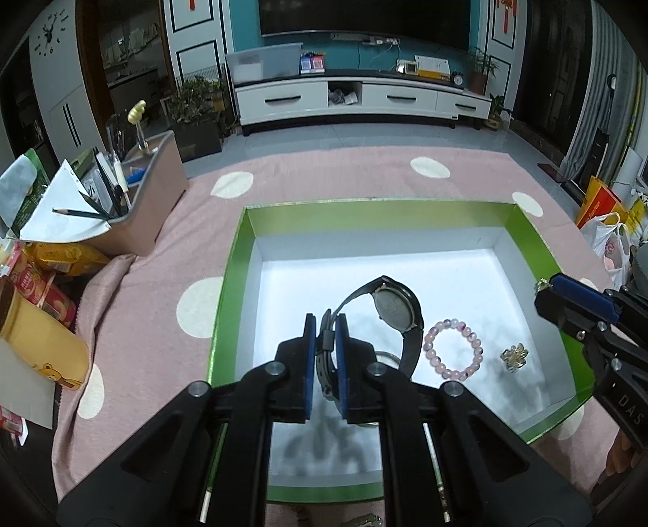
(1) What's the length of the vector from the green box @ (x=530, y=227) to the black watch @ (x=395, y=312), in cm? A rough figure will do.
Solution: Looks like 18 cm.
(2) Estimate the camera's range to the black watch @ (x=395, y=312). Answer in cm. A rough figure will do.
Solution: Roughly 14 cm.
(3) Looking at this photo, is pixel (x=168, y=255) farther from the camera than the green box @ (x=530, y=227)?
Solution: yes
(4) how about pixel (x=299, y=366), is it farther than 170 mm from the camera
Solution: no
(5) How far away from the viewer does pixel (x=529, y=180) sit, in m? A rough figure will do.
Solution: Roughly 0.38 m.
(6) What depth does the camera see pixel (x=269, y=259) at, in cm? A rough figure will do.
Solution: I'd say 25 cm.
